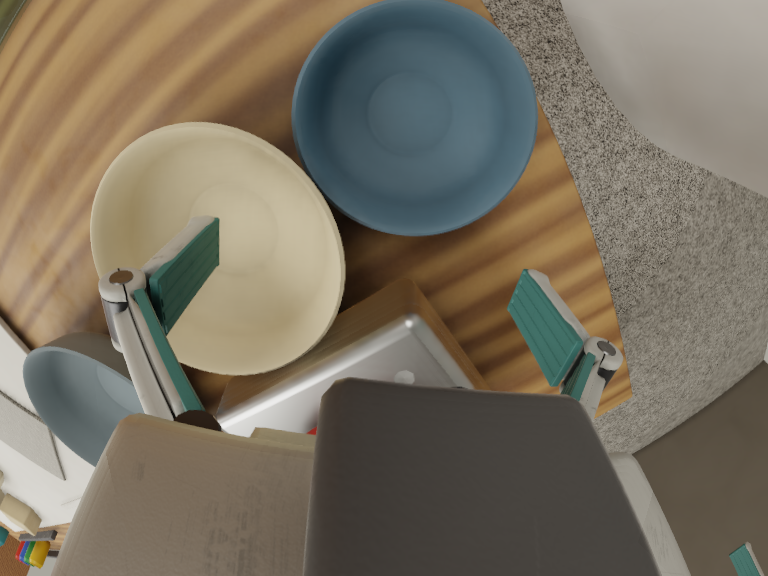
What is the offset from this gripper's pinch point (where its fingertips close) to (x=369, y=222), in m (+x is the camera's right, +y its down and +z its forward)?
(-0.001, -0.019, 0.000)

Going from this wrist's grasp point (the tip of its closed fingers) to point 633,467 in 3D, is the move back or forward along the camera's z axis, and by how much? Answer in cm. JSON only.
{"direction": "back", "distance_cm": 11.7}

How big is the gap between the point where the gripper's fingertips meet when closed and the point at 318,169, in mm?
50

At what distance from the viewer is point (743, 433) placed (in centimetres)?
134.5

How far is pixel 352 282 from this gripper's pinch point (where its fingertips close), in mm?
68

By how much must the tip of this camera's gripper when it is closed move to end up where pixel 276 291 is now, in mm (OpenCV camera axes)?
(-60, 13, 50)

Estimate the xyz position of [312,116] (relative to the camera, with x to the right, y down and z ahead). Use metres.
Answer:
(-0.033, -0.078, 0.157)

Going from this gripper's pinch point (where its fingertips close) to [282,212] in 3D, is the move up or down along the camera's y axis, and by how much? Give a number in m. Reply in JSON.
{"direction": "up", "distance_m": 0.031}

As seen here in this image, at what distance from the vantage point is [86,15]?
0.133 m

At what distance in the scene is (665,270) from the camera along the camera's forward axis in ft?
3.685

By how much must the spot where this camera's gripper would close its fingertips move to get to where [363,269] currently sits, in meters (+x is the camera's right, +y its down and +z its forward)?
(-0.008, 0.000, 0.061)

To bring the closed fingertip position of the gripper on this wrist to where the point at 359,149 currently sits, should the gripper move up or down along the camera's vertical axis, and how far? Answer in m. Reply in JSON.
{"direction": "up", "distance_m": 0.060}

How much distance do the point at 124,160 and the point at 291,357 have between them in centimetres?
13.3

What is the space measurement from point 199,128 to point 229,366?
5.21 inches

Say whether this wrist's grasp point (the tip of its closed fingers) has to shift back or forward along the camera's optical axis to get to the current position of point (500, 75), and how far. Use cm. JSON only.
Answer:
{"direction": "back", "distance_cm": 2.0}

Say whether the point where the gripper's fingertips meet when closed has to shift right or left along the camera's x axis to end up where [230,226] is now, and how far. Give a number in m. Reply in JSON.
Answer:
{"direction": "left", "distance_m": 0.085}

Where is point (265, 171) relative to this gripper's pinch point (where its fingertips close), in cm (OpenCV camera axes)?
(-5.7, -5.0, 1.2)

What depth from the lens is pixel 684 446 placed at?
5.185 feet

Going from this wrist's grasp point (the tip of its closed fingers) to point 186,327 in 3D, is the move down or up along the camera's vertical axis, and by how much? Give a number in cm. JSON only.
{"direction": "down", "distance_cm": 3.5}

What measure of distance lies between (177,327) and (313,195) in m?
0.127
